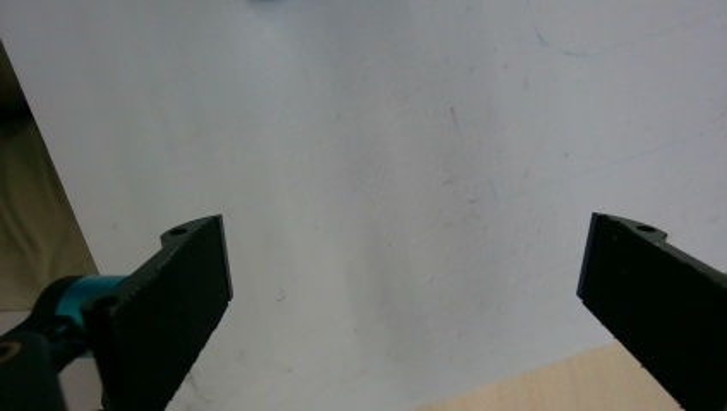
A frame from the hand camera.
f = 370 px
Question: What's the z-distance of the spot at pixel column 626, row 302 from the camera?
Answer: 8.2 cm

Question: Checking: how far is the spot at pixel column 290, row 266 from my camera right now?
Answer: 23.1 cm

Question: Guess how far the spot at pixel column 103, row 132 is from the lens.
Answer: 21.4 cm

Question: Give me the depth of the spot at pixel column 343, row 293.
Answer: 23.6 cm

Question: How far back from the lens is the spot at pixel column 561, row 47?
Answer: 22.9 cm

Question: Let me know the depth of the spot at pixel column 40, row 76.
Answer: 20.8 cm

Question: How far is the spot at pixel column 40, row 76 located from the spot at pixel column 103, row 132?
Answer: 4.4 cm

